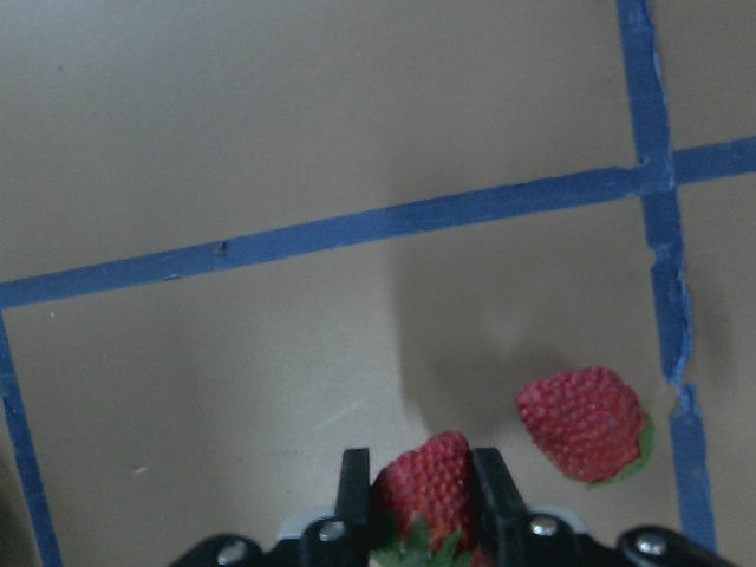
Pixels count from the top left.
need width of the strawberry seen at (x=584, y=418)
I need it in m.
Maybe 0.029 metres.
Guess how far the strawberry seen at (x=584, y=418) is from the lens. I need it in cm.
It's 14.4 centimetres away.
